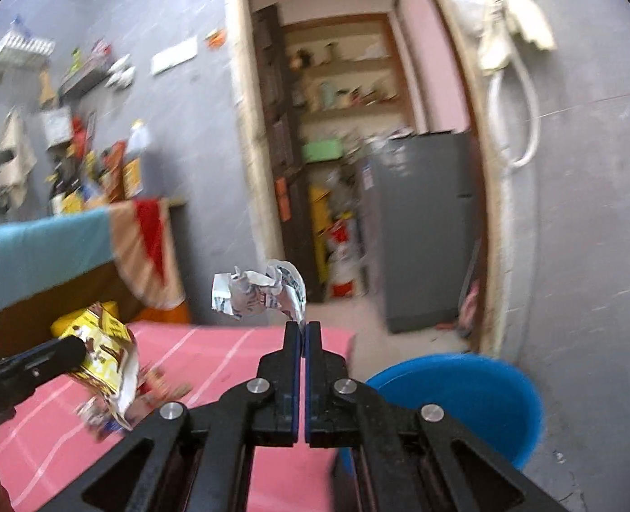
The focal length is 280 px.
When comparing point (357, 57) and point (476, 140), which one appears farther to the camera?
point (357, 57)

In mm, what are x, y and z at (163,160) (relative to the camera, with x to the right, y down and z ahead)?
(-479, -308, 752)

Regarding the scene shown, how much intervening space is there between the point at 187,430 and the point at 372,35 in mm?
2496

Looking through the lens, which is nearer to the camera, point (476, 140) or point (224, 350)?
point (224, 350)

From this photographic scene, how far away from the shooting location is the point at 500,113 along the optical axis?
23.47 inches

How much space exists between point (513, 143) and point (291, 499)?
36.10 inches

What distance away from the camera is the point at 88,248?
0.41 meters

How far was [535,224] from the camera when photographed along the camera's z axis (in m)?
0.65

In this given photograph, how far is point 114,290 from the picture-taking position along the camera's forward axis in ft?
1.62

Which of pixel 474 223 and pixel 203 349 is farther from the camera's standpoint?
pixel 474 223

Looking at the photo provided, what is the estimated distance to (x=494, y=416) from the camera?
30.8 centimetres

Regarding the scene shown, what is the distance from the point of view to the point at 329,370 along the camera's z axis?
0.296 feet

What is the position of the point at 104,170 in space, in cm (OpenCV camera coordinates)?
(-72.3, -30.4, 72.3)

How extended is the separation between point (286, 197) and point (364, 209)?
454 millimetres

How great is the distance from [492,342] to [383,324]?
1.913 ft

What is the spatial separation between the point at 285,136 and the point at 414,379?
1447 mm

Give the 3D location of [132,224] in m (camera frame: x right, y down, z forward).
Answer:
(-0.417, -0.075, 0.535)

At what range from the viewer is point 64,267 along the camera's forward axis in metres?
0.35

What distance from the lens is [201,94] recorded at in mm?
691

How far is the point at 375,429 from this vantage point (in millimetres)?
59

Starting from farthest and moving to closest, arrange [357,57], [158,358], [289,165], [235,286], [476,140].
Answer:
[357,57] > [289,165] > [476,140] > [158,358] > [235,286]

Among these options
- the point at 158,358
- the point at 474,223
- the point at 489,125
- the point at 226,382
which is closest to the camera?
the point at 226,382

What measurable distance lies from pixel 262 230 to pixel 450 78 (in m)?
1.22
